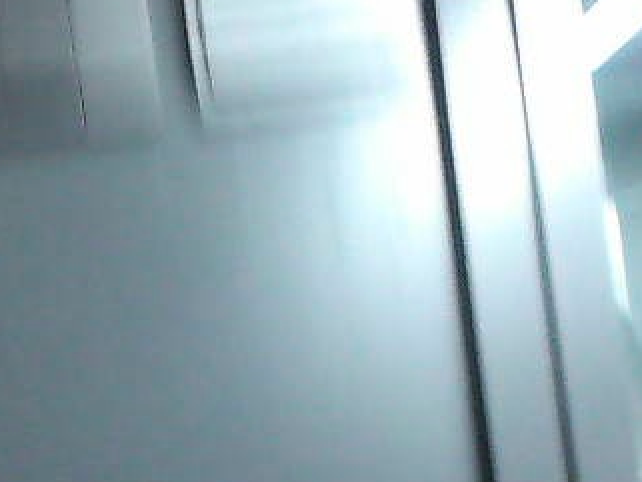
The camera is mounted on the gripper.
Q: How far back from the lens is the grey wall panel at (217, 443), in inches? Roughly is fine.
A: Approximately 13 in
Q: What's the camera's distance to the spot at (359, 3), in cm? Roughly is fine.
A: Approximately 37 cm
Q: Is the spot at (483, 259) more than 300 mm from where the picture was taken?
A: Yes
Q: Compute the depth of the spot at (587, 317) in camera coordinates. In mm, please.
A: Approximately 352 mm
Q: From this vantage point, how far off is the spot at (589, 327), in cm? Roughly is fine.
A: Approximately 35 cm
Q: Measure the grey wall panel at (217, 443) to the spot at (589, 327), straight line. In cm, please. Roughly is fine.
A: Approximately 15 cm
